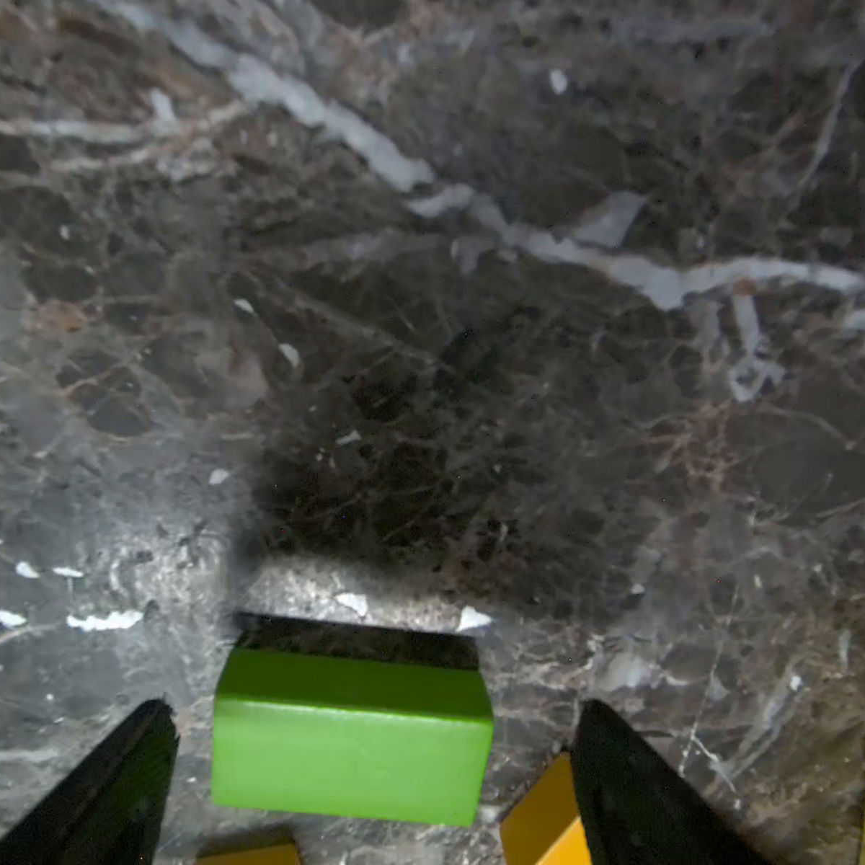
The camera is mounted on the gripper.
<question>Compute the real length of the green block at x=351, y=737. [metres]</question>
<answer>Around 0.061 metres.</answer>
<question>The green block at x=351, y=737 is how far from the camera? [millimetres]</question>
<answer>Around 105 millimetres.</answer>
